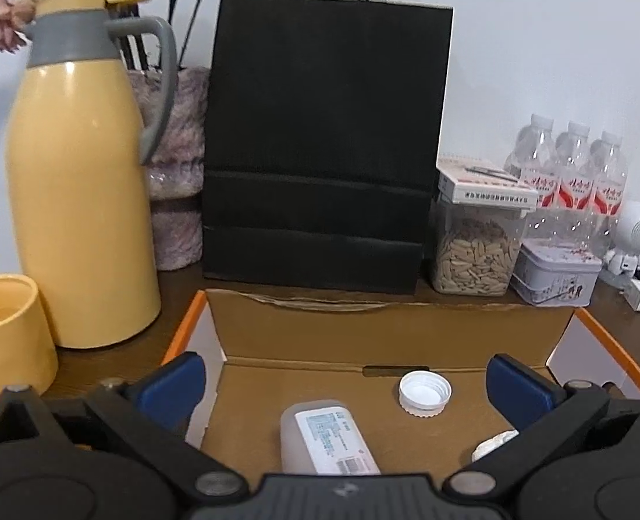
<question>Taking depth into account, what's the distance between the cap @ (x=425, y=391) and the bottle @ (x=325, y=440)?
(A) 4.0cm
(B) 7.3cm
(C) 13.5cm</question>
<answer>C</answer>
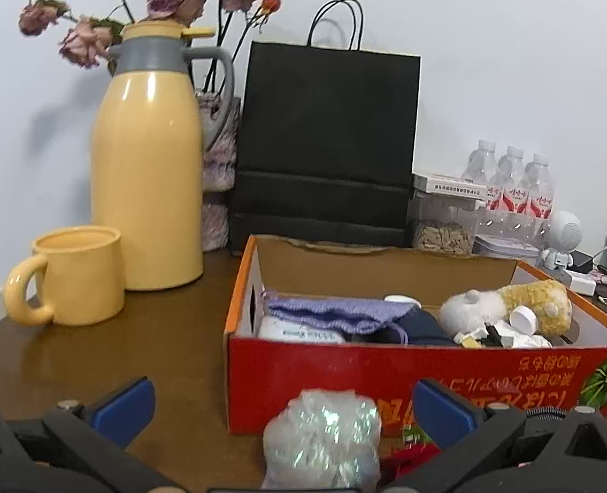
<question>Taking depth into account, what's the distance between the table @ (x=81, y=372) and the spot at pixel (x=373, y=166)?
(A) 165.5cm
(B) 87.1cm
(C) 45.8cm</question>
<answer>C</answer>
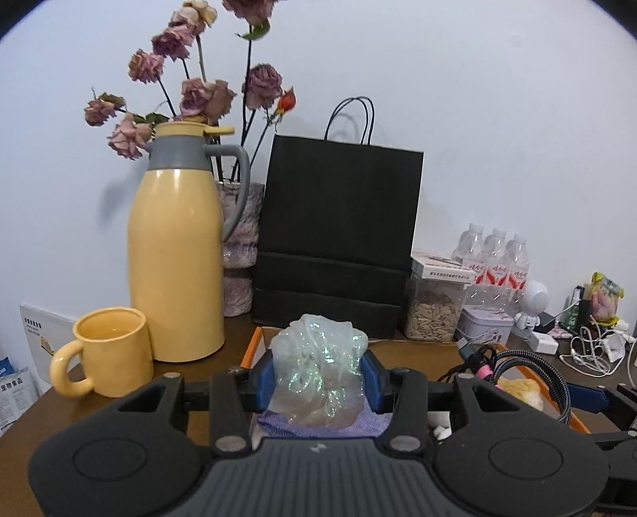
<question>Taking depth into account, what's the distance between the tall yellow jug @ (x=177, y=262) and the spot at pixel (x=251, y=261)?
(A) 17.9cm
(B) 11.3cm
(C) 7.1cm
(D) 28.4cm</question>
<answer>A</answer>
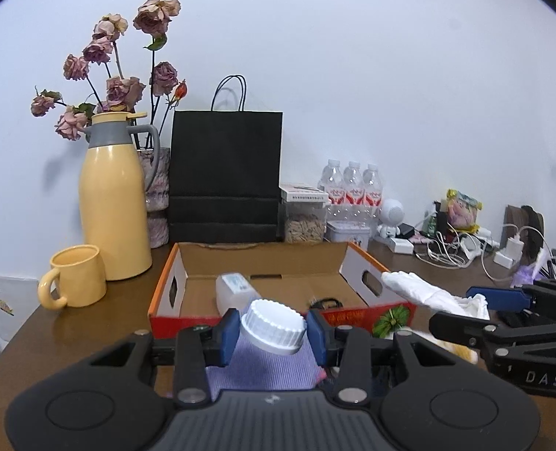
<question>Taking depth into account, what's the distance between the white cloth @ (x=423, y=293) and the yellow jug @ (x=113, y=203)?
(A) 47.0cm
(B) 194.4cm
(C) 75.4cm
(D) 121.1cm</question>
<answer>A</answer>
